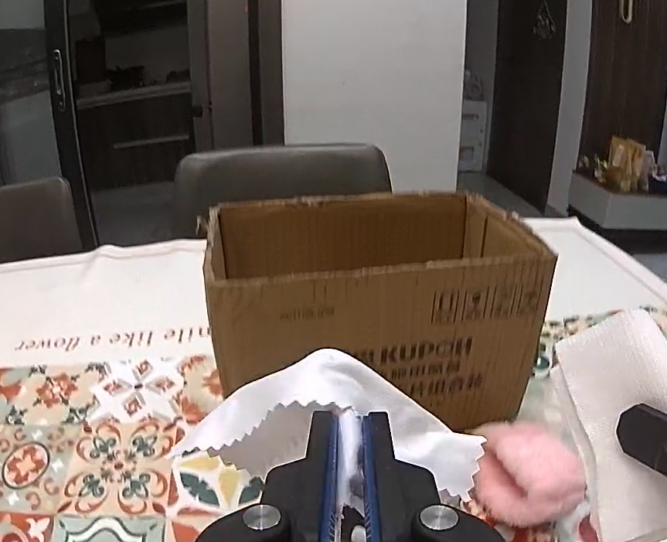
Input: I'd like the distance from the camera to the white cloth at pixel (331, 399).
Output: It's roughly 0.12 meters from the lens.
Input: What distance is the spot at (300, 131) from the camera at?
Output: About 1.48 meters.
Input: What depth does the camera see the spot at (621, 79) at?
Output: 2.24 meters or so.
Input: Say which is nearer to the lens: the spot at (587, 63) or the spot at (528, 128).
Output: The spot at (587, 63) is closer to the camera.
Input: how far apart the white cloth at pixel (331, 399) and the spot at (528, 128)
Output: Around 3.37 meters.
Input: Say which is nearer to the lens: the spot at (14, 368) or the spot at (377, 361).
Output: Going with the spot at (377, 361).
